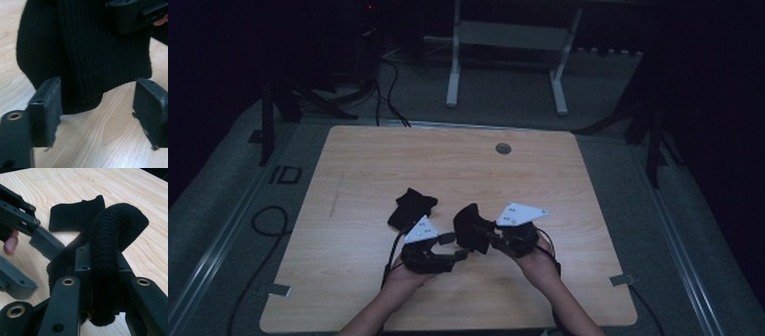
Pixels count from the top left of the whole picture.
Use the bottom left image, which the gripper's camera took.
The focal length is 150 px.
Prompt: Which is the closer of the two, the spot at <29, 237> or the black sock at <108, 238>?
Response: The black sock at <108, 238>, it seems.

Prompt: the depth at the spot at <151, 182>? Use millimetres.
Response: Approximately 446 millimetres.

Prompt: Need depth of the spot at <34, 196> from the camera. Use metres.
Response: That's 0.36 metres.

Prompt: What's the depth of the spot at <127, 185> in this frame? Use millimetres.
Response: 421 millimetres, roughly.

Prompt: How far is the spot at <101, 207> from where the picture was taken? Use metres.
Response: Its depth is about 0.28 metres.

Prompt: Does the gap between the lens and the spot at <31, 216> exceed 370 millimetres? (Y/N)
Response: N

